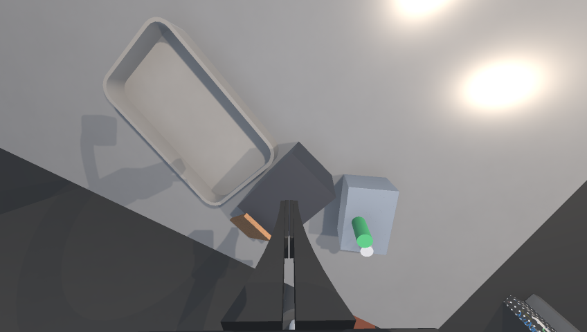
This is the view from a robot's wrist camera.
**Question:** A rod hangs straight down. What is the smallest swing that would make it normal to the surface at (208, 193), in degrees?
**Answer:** 90

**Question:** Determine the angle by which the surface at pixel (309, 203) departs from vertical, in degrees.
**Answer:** 90

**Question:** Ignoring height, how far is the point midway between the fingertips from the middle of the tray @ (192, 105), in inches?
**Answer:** 7.3

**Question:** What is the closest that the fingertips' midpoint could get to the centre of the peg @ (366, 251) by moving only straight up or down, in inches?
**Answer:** 6.4

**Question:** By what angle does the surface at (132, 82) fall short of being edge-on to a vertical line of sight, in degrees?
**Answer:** 90

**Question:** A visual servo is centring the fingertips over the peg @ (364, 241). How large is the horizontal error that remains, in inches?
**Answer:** 5.1

